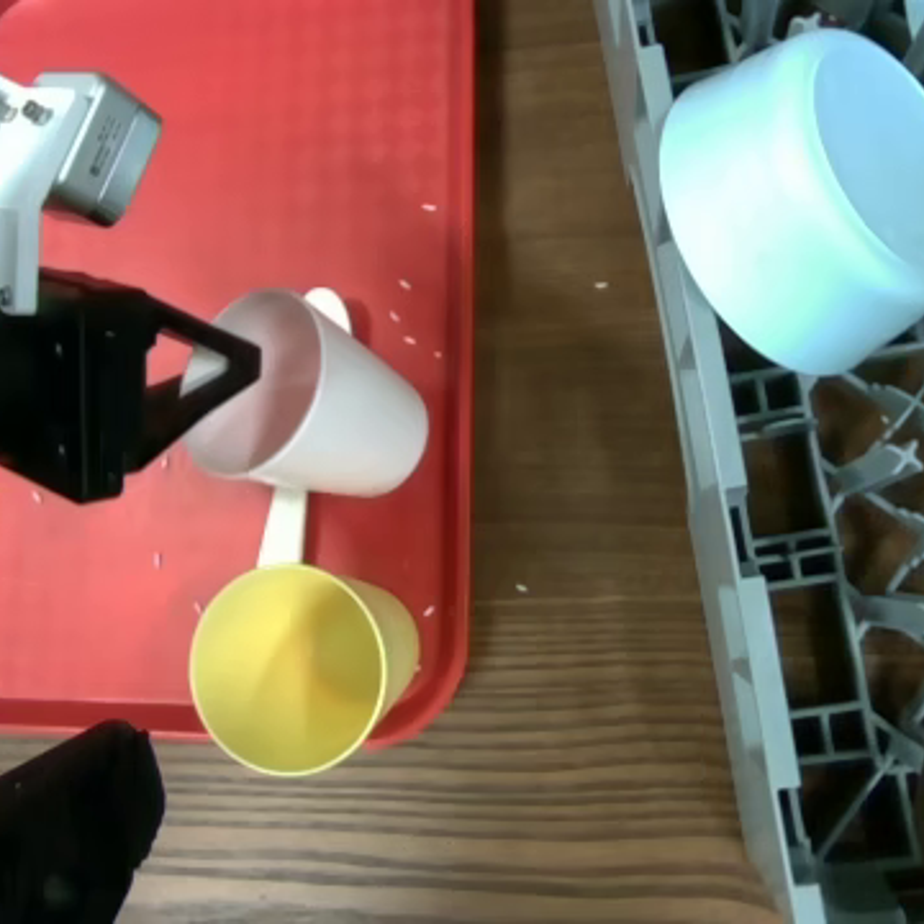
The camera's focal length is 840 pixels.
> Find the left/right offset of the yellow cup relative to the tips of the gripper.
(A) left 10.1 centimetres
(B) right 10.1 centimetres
A
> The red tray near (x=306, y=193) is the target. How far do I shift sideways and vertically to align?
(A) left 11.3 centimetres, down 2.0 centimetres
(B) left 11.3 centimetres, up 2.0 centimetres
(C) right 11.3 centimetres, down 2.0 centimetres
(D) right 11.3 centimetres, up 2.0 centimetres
B
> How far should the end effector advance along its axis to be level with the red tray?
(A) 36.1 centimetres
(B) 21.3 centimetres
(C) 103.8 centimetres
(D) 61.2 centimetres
A
